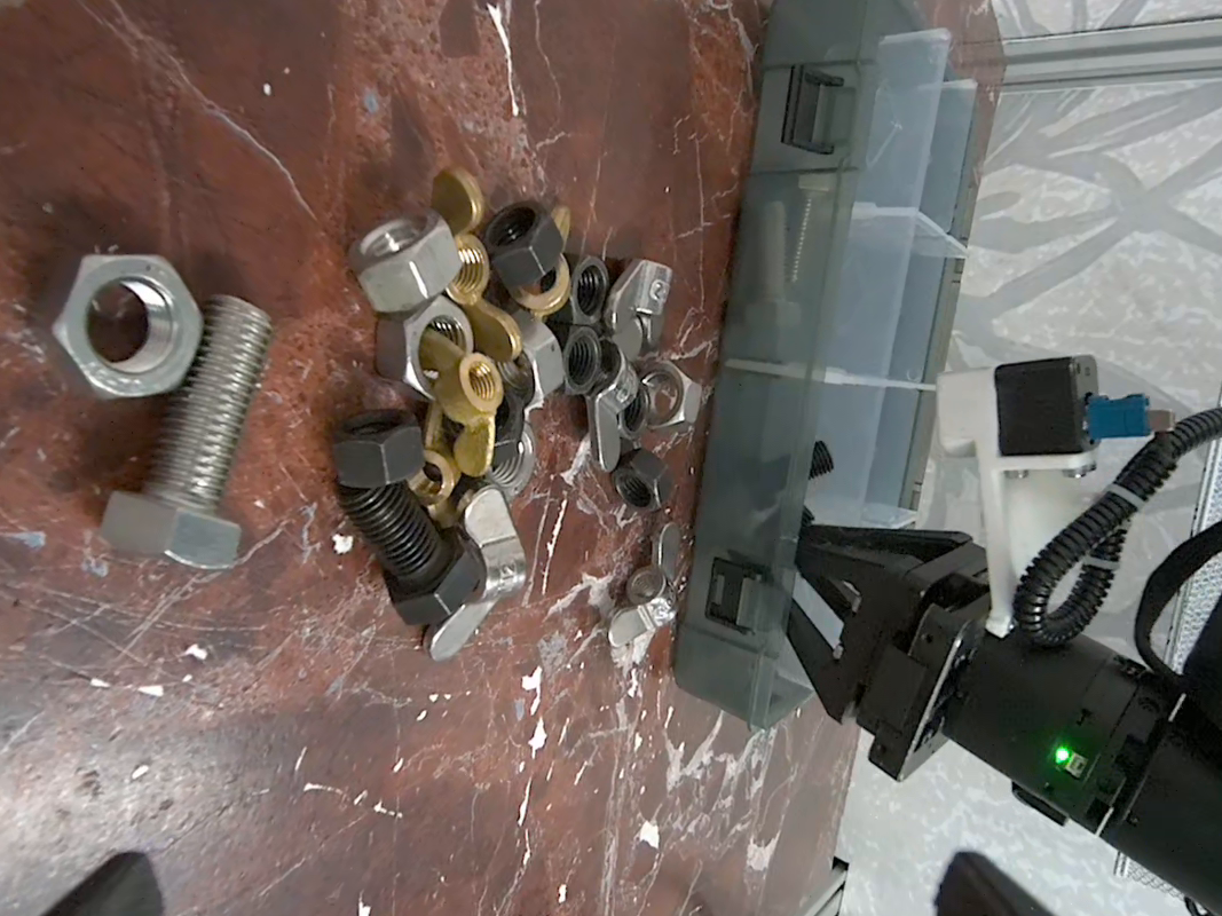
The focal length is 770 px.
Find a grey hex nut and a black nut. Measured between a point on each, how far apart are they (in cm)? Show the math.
Grey hex nut: at (402, 259), depth ≈ 17.2 cm
Black nut: at (379, 441), depth ≈ 17.9 cm
Difference in the image plane ≈ 3.8 cm
Depth difference = 17.9 − 17.2 = 0.7 cm
Total distance = √(difference in the image plane² + depth difference²) = √(3.8² + 0.7²) = 3.9 cm
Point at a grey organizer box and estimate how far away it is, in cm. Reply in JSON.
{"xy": [837, 164], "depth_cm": 30.5}
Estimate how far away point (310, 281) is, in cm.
17.9
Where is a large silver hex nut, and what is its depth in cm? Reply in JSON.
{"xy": [150, 373], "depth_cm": 14.3}
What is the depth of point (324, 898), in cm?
21.7
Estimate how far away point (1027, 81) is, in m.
0.707
